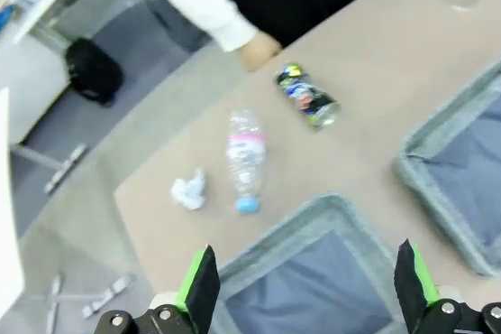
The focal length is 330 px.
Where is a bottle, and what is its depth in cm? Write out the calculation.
Pixel: (246, 142)
Edges: (246, 109), (246, 212)
Span in the image = 212 − 109 = 103 px
Physical span ≈ 16.4 cm
Depth = focal length × physical span ÷ span in the image = 330 × 16.4 ÷ 103 = 52.5 cm
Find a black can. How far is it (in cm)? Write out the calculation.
Pixel: (313, 101)
Edges: (281, 71), (332, 122)
Span in the image = √((332 − 281)² + (122 − 71)²) = 72 px
Physical span ≈ 11.5 cm
Depth = focal length × physical span ÷ span in the image = 330 × 11.5 ÷ 72 = 52.7 cm
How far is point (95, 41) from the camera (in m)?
2.318
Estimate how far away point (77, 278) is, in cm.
167.7
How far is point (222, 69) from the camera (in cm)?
178.0
